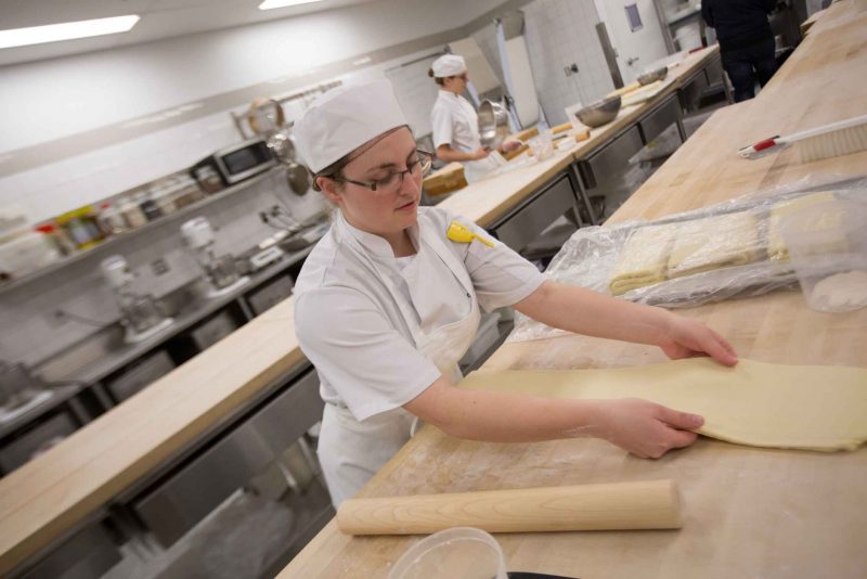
Question: Need the wooden rolling pin at pixel (519, 510)'s length. (in inches) No need to be exact. Number only.
Answer: 18

Question: What distance separates the wooden rolling pin at pixel (519, 510) from the dough on counter at pixel (714, 244)? (in inches) No need to be exact. Number only.
Answer: 29

Question: Which of these two is further from the camera: the white apron at pixel (396, 425), the wooden rolling pin at pixel (519, 510)?
Answer: white apron

